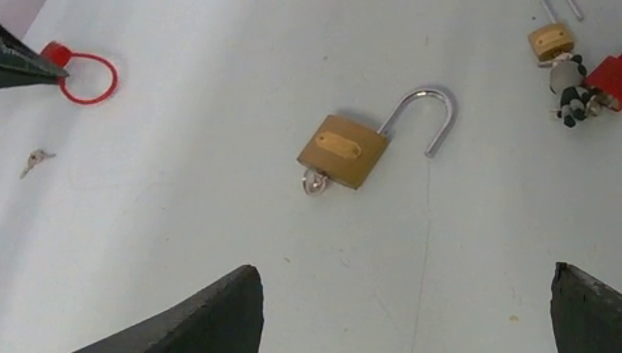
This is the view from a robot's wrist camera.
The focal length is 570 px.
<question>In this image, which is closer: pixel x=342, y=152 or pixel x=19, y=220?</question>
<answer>Pixel x=342, y=152.</answer>
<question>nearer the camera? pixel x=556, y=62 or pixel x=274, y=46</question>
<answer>Pixel x=556, y=62.</answer>
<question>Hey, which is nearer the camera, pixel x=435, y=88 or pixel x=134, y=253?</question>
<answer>Pixel x=435, y=88.</answer>
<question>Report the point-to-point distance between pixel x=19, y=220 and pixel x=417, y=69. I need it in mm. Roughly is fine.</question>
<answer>462 mm.</answer>
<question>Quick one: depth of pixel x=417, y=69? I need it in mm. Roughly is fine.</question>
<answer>508 mm.</answer>
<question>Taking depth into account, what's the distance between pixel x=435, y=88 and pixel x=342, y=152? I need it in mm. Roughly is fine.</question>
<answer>99 mm.</answer>
